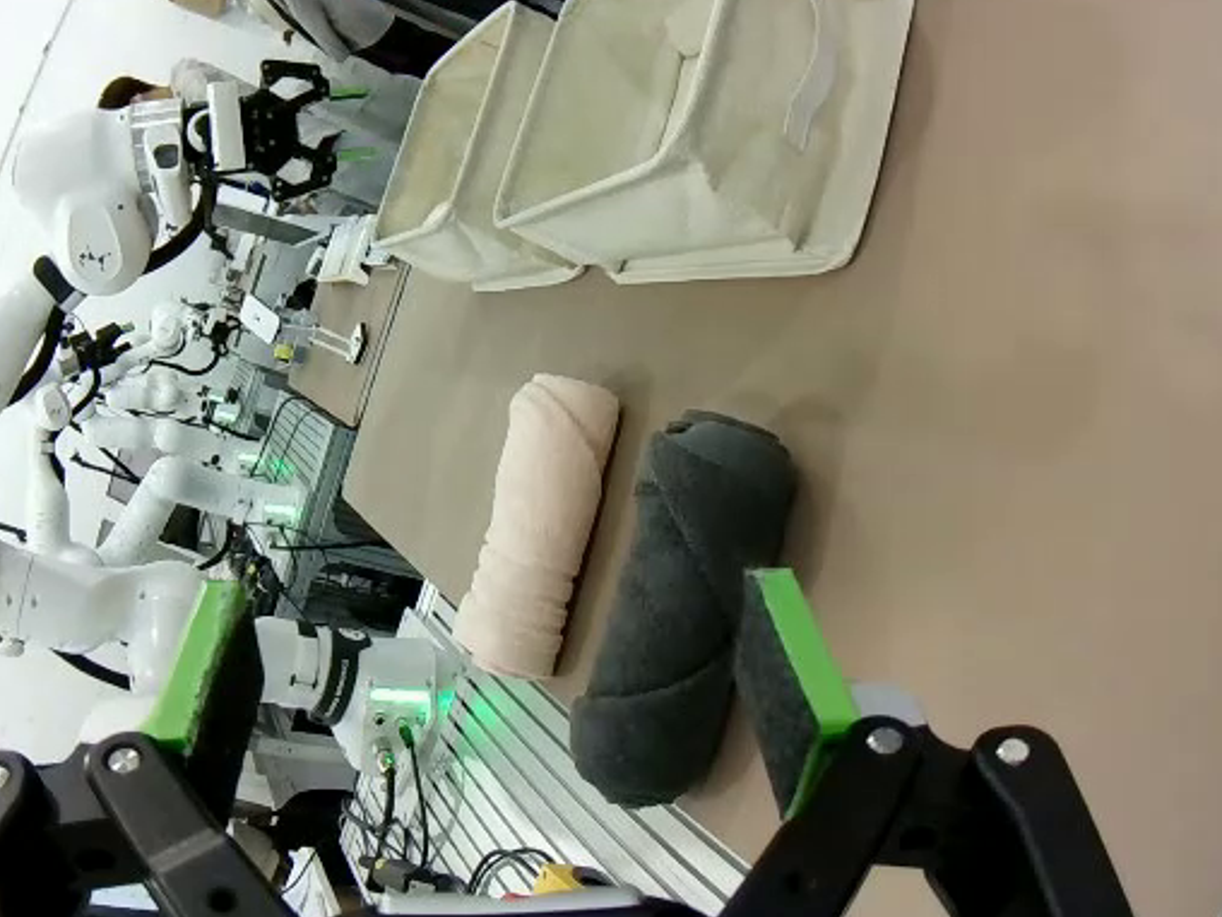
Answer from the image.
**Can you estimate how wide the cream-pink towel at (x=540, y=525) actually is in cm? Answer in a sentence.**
For the cream-pink towel at (x=540, y=525), the width is 7.3 centimeters.

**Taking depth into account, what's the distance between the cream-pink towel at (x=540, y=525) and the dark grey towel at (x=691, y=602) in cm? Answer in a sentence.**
Taking depth into account, the cream-pink towel at (x=540, y=525) and the dark grey towel at (x=691, y=602) are 19.1 centimeters apart.

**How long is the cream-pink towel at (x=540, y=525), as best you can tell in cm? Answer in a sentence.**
From one end to the other, the cream-pink towel at (x=540, y=525) is roughly 21.2 centimeters.

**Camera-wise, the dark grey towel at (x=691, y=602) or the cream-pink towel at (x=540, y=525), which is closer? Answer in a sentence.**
Of the dark grey towel at (x=691, y=602) and the cream-pink towel at (x=540, y=525), the lower depth value goes to the dark grey towel.

